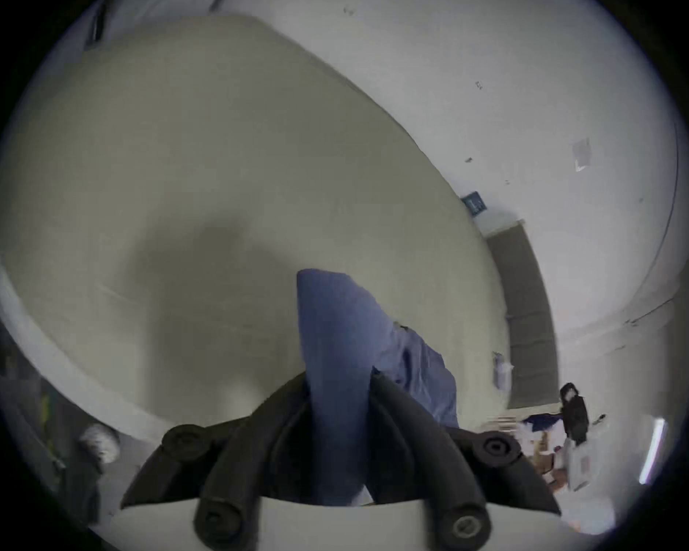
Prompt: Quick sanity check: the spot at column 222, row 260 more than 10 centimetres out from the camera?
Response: yes

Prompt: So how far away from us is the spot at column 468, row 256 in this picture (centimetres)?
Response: about 76.1 centimetres

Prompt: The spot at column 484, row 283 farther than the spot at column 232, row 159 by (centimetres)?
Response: about 60.4 centimetres

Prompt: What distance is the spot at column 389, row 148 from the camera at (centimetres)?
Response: about 58.0 centimetres

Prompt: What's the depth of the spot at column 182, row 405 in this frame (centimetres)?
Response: about 11.4 centimetres

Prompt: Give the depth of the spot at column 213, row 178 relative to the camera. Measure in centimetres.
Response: about 19.3 centimetres

